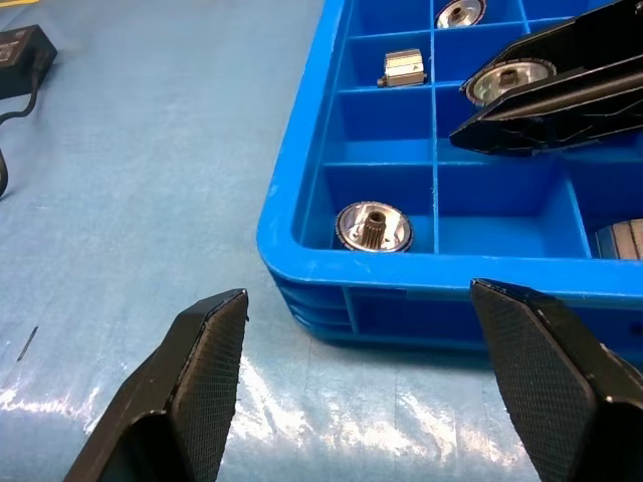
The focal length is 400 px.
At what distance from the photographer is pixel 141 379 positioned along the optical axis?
0.066 m

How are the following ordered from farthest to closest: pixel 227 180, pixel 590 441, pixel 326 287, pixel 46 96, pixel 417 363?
1. pixel 46 96
2. pixel 227 180
3. pixel 417 363
4. pixel 326 287
5. pixel 590 441

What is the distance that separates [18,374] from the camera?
200mm

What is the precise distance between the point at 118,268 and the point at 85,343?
4.5cm

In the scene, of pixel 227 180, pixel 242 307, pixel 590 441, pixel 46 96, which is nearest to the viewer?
pixel 590 441

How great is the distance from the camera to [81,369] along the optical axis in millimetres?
195

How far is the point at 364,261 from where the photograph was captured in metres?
0.129

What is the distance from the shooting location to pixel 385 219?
175 millimetres

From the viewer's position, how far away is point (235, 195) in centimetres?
24.2

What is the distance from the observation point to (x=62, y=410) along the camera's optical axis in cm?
18.8

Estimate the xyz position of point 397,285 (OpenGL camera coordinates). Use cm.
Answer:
(2.3, -1.3, -12.2)

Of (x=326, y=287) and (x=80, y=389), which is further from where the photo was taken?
(x=80, y=389)

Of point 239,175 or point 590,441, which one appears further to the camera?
point 239,175

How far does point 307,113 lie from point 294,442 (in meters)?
0.138

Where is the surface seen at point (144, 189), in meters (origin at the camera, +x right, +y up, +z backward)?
(-0.117, 0.037, -0.260)

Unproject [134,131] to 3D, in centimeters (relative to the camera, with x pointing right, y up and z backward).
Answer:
(-14.2, 8.6, -29.8)

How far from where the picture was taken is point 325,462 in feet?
0.505

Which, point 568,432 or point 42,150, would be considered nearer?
point 568,432

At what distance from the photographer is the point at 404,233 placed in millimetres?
174

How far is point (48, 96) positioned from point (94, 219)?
17.7cm

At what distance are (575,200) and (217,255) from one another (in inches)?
6.77

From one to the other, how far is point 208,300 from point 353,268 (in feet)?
0.169

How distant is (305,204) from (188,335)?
9.2 centimetres
